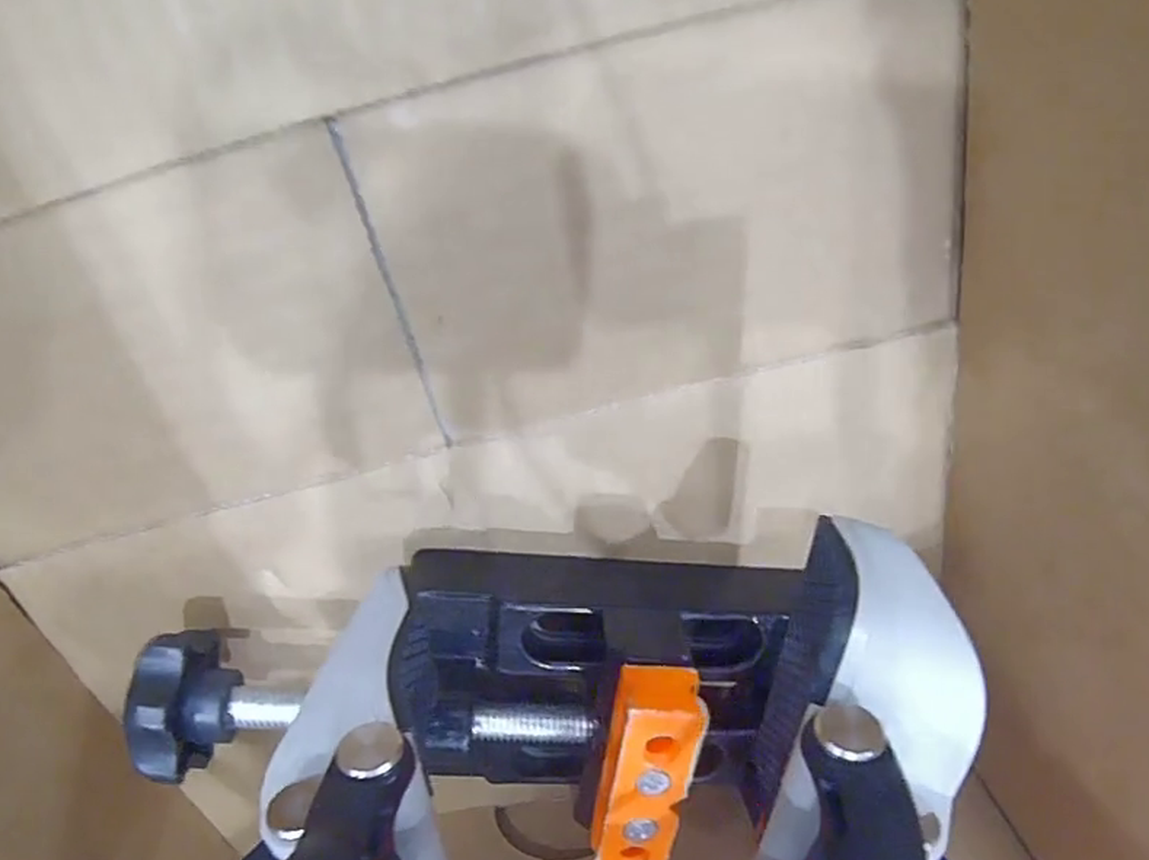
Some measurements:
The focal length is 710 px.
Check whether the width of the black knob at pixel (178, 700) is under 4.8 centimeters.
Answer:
Yes.
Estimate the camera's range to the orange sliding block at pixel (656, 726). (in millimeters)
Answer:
136 millimeters.
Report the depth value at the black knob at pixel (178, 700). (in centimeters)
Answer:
15.5 centimeters.
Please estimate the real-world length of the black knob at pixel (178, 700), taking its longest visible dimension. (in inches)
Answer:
1.4 inches.
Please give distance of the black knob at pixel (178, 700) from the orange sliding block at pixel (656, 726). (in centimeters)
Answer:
10.7 centimeters.
